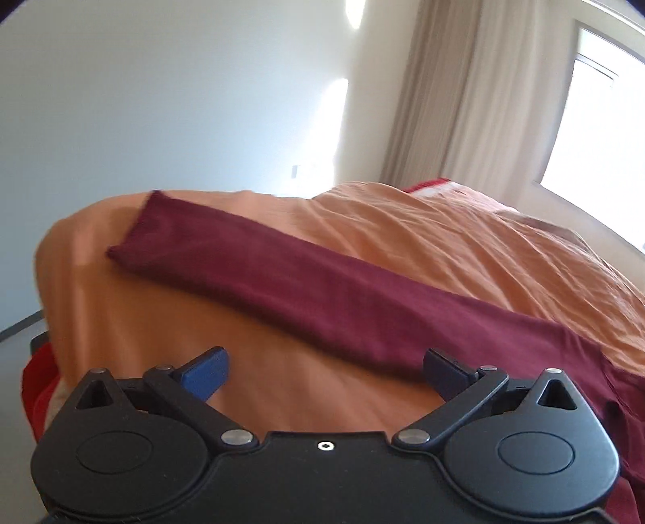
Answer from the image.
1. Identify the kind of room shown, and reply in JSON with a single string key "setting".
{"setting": "bedroom"}
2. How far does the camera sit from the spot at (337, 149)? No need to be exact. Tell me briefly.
It's 198 centimetres away.
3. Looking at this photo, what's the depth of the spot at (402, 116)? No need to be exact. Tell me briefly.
Approximately 232 centimetres.
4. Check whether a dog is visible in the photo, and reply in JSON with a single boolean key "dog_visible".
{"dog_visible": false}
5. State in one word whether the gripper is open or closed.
Open
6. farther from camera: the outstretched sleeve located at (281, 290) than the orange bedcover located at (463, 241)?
No
